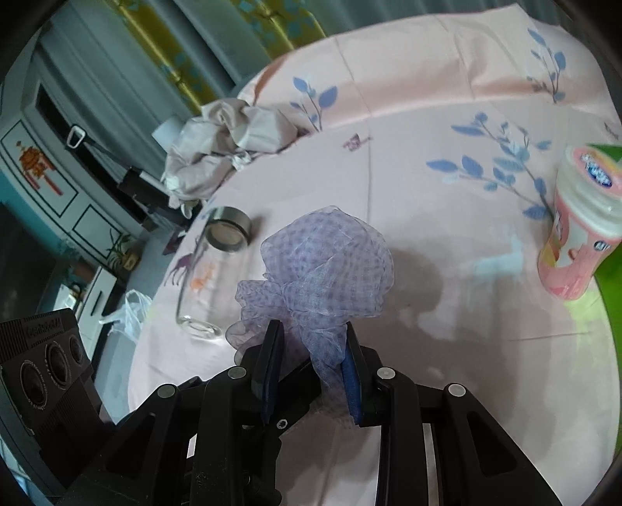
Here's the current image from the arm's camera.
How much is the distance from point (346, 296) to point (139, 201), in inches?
53.3 in

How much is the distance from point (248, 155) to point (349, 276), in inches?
19.9 in

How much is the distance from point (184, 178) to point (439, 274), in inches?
21.0 in

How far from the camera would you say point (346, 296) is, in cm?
9.8 cm

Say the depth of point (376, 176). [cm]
28.8 cm

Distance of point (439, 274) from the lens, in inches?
7.0 in

